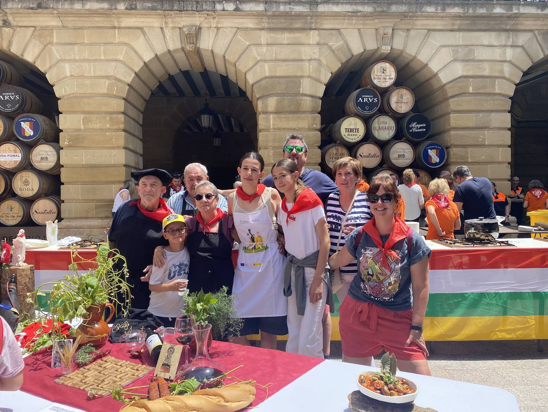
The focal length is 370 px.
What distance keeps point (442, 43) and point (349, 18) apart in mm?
2177

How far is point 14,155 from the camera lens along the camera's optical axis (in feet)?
26.7

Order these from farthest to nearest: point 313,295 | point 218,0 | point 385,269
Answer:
point 218,0 → point 313,295 → point 385,269

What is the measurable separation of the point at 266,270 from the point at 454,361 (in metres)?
2.53

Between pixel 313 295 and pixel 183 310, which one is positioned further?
pixel 313 295

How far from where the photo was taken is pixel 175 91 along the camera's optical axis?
1247 cm

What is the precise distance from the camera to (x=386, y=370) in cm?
157

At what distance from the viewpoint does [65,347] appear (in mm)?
1791

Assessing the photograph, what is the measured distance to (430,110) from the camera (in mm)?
9125

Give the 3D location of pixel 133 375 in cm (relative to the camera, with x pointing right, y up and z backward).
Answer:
(-65, -78, -172)

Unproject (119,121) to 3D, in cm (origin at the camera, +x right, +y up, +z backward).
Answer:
(-331, 180, -795)

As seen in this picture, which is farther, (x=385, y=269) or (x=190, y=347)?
(x=385, y=269)

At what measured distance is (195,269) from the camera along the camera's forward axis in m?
2.73

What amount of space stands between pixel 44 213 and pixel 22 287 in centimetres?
516

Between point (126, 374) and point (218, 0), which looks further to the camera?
point (218, 0)

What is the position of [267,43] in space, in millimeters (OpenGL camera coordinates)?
(-142, 3492, -7992)

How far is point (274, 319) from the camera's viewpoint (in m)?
2.97

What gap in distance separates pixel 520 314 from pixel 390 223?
9.06 feet

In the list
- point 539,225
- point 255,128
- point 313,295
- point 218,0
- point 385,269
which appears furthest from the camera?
point 255,128

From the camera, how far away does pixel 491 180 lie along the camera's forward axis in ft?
27.4

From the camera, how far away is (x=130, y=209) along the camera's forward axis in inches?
114

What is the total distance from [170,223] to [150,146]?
10873 mm

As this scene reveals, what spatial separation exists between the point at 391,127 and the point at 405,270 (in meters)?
6.50
